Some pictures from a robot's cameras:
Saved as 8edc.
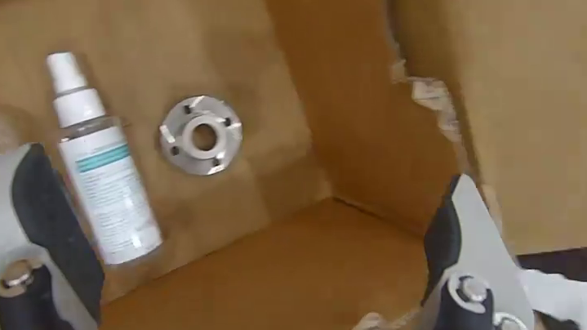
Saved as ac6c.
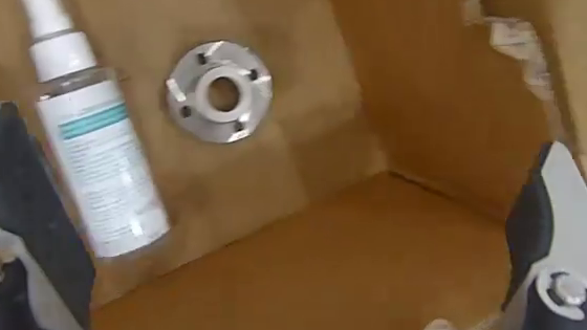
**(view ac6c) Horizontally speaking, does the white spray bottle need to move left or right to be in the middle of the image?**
Right.

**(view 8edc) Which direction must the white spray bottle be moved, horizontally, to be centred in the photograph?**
Right.

